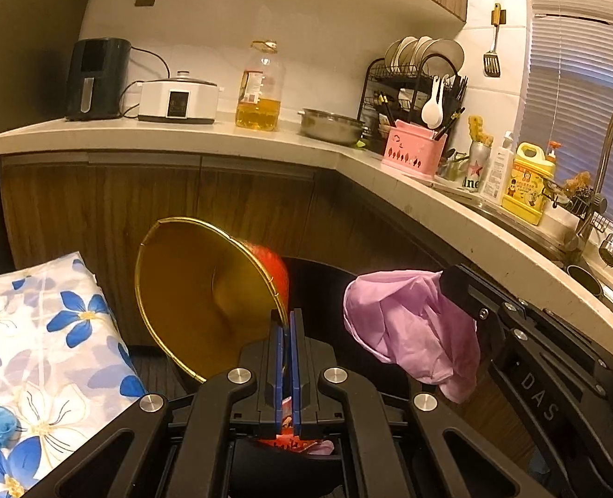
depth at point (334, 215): 31 in
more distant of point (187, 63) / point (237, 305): point (187, 63)
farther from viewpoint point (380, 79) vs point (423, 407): point (380, 79)
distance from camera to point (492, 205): 30 in
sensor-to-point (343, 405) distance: 3 in
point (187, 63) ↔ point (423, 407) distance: 50 in
